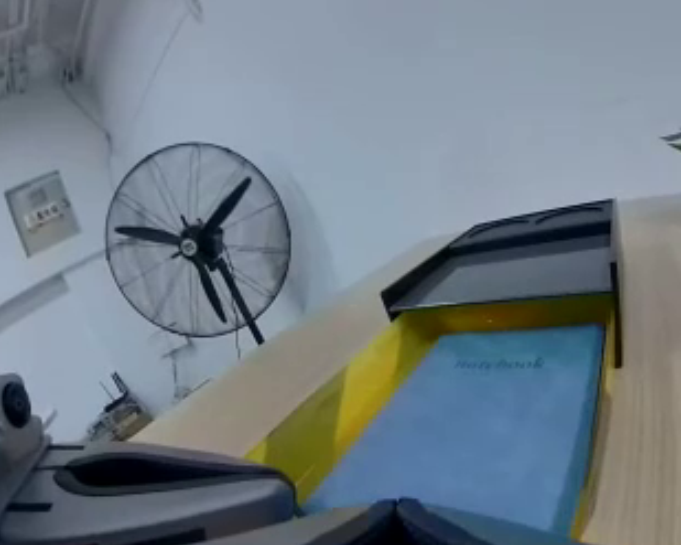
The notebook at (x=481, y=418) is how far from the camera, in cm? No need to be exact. 16 cm.
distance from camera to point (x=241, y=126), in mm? 1386 mm.
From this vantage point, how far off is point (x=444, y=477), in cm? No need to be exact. 14 cm.
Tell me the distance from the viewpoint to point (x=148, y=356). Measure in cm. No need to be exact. 252 cm.
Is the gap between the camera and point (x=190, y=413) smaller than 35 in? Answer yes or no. Yes.
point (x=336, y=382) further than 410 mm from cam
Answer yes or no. No.
